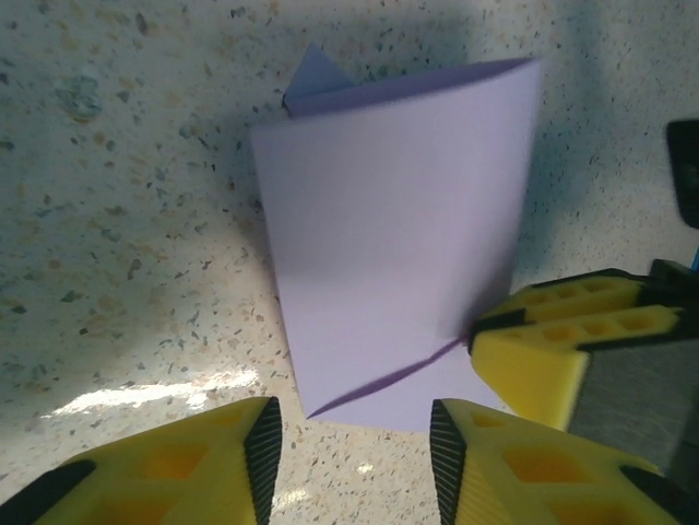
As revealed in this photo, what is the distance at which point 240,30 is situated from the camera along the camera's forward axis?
99mm

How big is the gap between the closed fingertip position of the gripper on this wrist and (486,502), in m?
0.039

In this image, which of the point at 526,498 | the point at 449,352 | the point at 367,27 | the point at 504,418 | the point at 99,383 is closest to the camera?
the point at 526,498

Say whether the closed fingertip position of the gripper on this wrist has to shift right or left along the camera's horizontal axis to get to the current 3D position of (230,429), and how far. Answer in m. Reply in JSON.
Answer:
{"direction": "left", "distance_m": 0.022}

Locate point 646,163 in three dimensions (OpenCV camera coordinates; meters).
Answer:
(0.219, -0.073, 0.311)

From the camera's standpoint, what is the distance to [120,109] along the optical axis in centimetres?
8.8

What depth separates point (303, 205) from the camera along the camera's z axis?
12.4cm

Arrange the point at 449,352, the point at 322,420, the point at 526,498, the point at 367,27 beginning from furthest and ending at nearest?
the point at 449,352 > the point at 322,420 > the point at 367,27 > the point at 526,498

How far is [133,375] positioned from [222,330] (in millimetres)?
24

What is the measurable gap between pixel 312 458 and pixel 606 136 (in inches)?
9.59

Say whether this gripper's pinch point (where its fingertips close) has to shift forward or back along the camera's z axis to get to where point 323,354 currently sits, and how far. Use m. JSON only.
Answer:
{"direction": "forward", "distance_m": 0.051}

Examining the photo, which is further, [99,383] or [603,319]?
[603,319]

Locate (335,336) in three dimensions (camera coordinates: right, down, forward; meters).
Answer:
(-0.005, 0.025, 0.145)

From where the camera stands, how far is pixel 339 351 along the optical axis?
14.8 cm

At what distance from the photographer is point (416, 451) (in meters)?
0.201

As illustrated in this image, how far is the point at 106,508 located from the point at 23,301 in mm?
51

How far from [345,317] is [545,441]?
0.274 feet

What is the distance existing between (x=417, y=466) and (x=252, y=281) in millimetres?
141

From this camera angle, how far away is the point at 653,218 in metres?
0.360

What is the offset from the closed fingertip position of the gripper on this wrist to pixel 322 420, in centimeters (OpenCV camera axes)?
(-1.1, 2.3, 5.9)

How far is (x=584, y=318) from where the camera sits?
0.143 meters

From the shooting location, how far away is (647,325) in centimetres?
13.4

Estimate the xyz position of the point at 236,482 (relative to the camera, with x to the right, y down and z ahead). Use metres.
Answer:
(-0.017, 0.033, 0.063)

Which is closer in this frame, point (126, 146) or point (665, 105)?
point (126, 146)

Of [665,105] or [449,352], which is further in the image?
[665,105]

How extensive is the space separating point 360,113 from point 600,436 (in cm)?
12.3

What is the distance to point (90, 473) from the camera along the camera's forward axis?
0.201ft
